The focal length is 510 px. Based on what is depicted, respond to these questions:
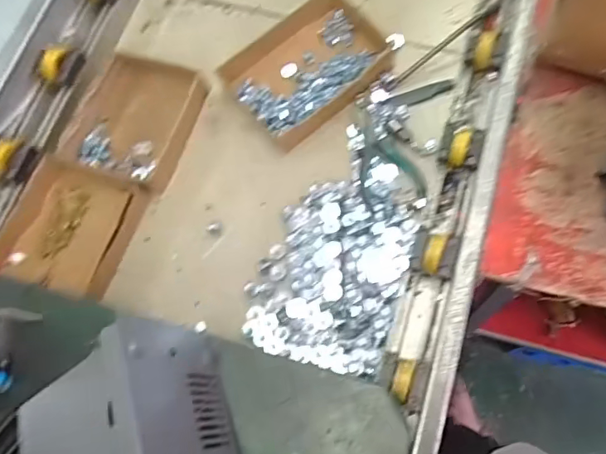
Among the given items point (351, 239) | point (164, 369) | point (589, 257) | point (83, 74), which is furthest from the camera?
point (83, 74)

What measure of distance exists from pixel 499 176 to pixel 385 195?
0.142m

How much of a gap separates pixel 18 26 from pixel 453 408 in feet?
3.480

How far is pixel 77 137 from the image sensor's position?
71.2 centimetres

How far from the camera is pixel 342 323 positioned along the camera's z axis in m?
0.601

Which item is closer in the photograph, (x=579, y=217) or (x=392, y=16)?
(x=579, y=217)

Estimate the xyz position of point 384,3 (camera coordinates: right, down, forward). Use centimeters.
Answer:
(12.6, -34.3, 76.8)

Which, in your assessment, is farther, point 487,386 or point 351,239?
point 487,386

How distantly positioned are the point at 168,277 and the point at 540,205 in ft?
1.524

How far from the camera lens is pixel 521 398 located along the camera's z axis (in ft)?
3.820

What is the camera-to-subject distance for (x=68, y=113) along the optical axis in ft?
2.377

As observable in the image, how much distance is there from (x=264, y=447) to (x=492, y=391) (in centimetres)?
87.1

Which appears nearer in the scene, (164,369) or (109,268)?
(164,369)

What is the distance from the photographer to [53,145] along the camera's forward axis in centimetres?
69.7

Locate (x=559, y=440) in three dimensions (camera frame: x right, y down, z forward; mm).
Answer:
(602, 503, 1109)

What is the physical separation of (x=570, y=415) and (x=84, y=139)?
1.143 meters

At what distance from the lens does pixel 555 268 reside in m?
0.522

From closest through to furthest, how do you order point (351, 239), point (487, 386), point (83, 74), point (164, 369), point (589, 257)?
point (164, 369) → point (589, 257) → point (351, 239) → point (83, 74) → point (487, 386)

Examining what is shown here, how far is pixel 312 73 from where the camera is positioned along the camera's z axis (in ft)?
2.343

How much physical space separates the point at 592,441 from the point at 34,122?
49.02 inches

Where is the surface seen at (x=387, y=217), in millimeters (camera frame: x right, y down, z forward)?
(109, -12, 634)

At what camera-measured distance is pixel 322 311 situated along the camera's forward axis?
2.010 feet

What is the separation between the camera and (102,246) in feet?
2.278
